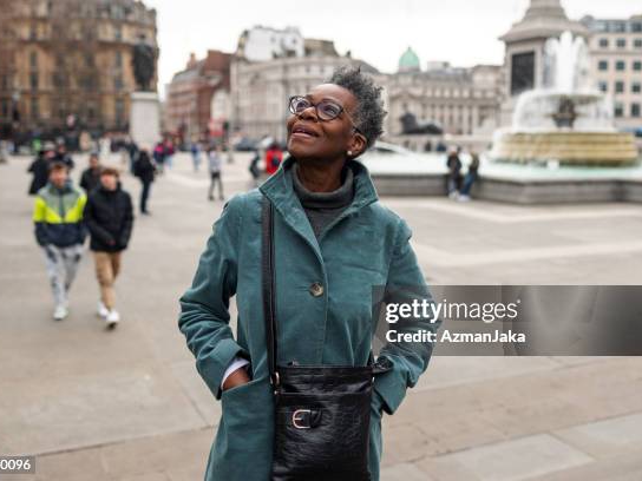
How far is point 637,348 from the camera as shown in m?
3.42

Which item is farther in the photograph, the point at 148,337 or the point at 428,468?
the point at 148,337

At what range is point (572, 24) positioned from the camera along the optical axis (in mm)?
42159

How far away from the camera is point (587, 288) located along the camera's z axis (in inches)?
132

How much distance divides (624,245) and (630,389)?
7.53m

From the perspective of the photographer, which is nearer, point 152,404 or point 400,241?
point 400,241

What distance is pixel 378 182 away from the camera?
21.6m

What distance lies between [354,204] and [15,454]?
3264mm

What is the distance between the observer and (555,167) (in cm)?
2459

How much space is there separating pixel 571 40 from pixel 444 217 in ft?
85.7

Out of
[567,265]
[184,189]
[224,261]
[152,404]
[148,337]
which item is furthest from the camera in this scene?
[184,189]

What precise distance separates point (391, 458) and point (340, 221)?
102 inches

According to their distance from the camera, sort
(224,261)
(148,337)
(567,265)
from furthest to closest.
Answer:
(567,265) → (148,337) → (224,261)

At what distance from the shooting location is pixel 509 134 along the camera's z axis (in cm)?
2725

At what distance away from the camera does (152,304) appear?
850 centimetres

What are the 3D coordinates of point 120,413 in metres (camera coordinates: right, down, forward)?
(-1.42, 1.22, 5.18)

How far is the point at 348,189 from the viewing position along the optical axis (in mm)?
2395

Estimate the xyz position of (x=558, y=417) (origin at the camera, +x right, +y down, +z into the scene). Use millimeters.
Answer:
(1656, 1238, 5162)

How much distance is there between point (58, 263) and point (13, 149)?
2201 inches

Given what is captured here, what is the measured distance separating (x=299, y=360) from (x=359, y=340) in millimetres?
228

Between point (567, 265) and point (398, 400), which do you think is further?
point (567, 265)

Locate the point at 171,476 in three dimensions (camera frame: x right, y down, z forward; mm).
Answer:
(-855, 1355, 4199)

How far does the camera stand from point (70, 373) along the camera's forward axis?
6039 mm
